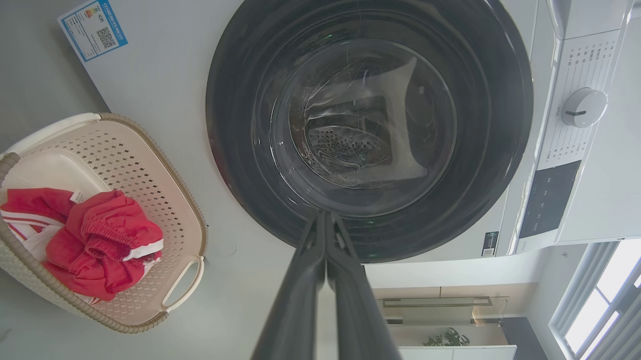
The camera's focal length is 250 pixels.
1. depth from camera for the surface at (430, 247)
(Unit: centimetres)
Approximately 38.5 centimetres
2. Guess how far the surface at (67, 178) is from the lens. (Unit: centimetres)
Approximately 35.5 centimetres
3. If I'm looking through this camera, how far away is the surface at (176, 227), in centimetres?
Approximately 42.5 centimetres
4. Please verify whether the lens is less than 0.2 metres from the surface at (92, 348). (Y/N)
N
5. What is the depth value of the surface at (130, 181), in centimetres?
Approximately 39.5 centimetres
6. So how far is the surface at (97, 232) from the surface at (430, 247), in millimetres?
Approximately 459 millimetres
